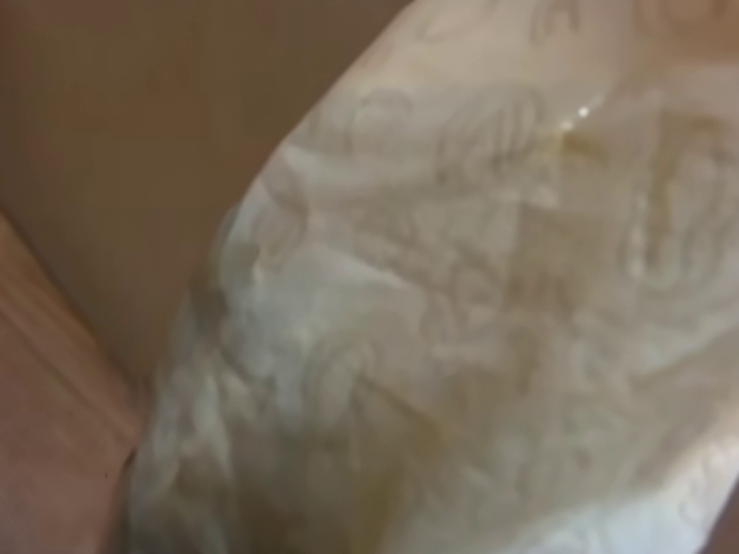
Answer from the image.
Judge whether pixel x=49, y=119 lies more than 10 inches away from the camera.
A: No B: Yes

B: Yes

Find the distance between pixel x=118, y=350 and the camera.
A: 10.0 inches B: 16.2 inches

B: 16.2 inches

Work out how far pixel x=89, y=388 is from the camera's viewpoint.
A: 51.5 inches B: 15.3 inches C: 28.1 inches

B: 15.3 inches

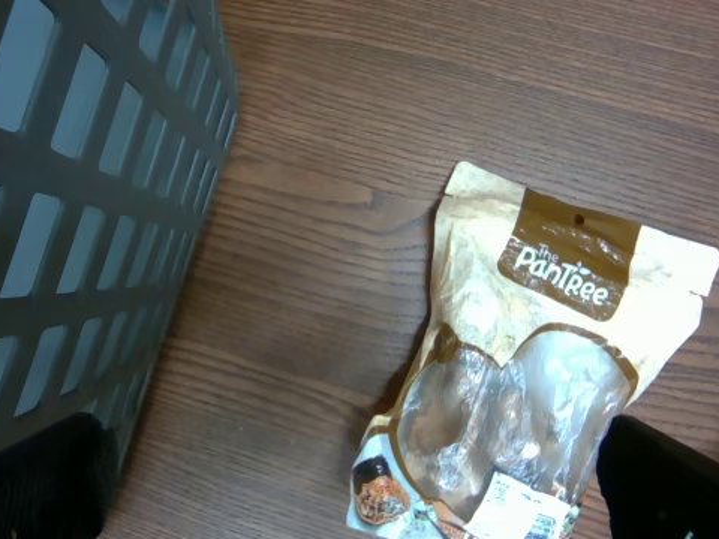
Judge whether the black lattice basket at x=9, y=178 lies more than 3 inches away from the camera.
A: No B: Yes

B: Yes

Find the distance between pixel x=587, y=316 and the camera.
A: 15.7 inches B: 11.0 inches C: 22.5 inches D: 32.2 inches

B: 11.0 inches

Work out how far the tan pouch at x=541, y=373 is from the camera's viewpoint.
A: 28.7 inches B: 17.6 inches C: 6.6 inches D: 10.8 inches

D: 10.8 inches

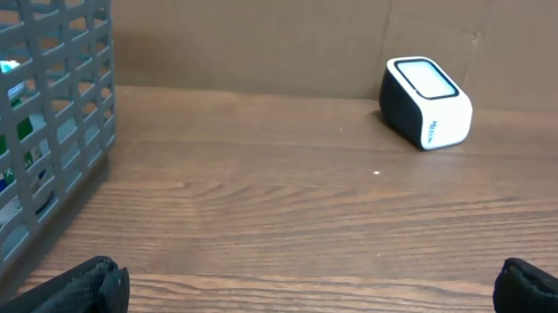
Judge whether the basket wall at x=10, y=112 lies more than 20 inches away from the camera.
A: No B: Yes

A: No

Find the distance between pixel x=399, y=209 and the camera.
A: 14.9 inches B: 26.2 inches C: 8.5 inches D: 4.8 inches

A: 14.9 inches

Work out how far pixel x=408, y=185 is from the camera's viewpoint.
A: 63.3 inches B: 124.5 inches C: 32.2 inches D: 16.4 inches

D: 16.4 inches

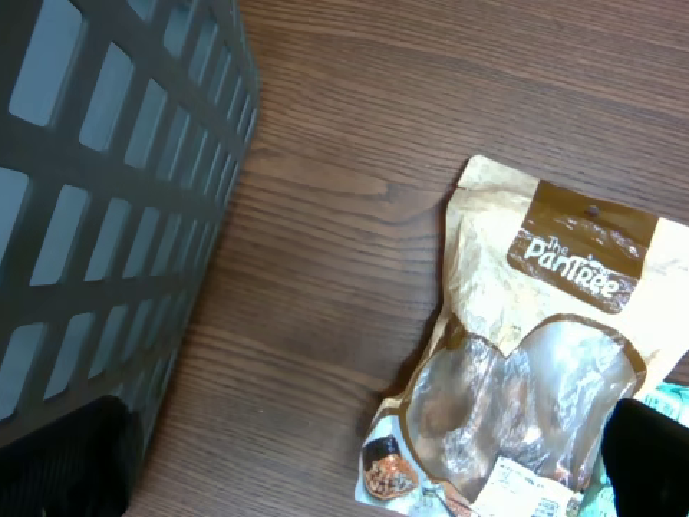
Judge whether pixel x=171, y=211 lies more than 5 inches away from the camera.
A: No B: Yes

B: Yes

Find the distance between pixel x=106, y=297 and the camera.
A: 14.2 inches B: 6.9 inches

B: 6.9 inches

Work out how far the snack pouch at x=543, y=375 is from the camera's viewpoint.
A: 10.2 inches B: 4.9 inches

A: 10.2 inches

